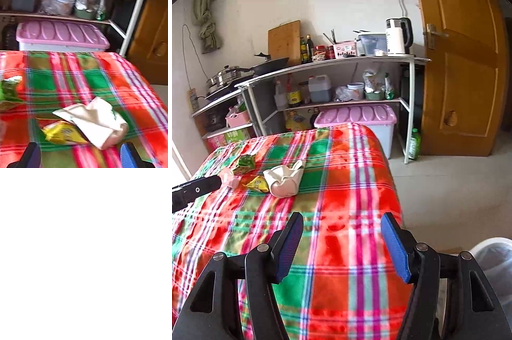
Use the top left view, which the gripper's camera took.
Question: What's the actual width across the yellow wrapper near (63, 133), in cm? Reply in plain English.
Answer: The yellow wrapper near (63, 133) is roughly 3cm across.

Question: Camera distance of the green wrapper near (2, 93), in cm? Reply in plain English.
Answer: The green wrapper near (2, 93) sits 23cm from the camera.

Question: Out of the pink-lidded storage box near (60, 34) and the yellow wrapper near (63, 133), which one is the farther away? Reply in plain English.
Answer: From the camera's viewpoint, the farther of the pink-lidded storage box near (60, 34) and the yellow wrapper near (63, 133) is the pink-lidded storage box.

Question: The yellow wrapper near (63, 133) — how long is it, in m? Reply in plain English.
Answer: The longest measurement of the yellow wrapper near (63, 133) is around 0.05m.

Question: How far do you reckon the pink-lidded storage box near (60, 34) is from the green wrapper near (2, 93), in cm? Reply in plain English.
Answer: The pink-lidded storage box near (60, 34) and the green wrapper near (2, 93) are 85cm apart.

